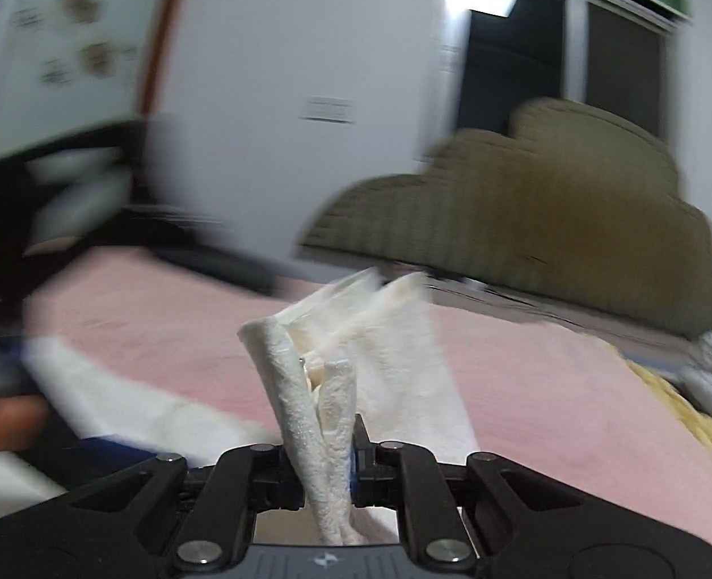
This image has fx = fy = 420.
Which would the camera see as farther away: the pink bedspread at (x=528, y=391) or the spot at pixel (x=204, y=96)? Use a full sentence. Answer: Of the pink bedspread at (x=528, y=391) and the spot at pixel (x=204, y=96), the one farther from the camera is the spot at pixel (x=204, y=96).
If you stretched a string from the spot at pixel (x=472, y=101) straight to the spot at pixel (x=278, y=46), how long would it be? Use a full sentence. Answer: The distance of the spot at pixel (x=472, y=101) from the spot at pixel (x=278, y=46) is about 0.8 m.
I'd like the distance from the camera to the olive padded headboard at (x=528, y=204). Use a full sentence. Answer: The depth of the olive padded headboard at (x=528, y=204) is 1.5 m.
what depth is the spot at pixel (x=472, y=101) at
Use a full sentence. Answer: The distance from the camera to the spot at pixel (x=472, y=101) is 1.5 m.
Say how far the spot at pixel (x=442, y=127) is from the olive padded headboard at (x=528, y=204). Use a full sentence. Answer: The real-world distance between the spot at pixel (x=442, y=127) and the olive padded headboard at (x=528, y=204) is approximately 0.4 m.
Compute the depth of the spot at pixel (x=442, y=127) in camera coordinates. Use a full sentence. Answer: The distance from the camera to the spot at pixel (x=442, y=127) is 1.5 m.
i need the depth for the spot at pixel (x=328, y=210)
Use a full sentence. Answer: The spot at pixel (x=328, y=210) sits 1.5 m from the camera.
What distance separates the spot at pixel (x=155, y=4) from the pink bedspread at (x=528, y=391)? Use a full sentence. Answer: The direct distance between the spot at pixel (x=155, y=4) and the pink bedspread at (x=528, y=391) works out to 2.0 m.
